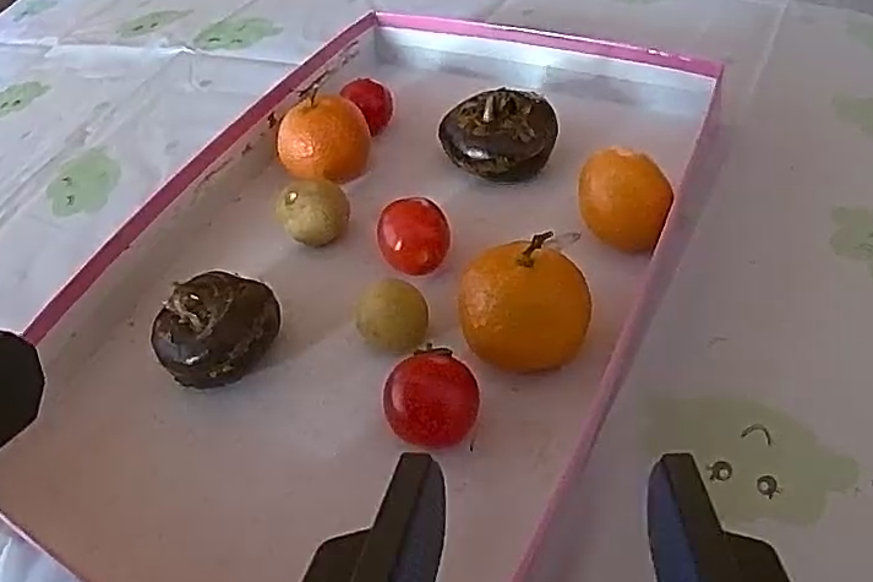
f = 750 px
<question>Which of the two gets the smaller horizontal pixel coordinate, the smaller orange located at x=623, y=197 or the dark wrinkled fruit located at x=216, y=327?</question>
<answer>the dark wrinkled fruit</answer>
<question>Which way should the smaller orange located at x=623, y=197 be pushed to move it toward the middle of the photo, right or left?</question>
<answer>left</answer>
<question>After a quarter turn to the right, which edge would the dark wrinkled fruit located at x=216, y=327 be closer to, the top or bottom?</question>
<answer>top</answer>
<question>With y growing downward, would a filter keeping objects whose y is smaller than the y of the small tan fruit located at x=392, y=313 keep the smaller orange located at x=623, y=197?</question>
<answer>yes</answer>
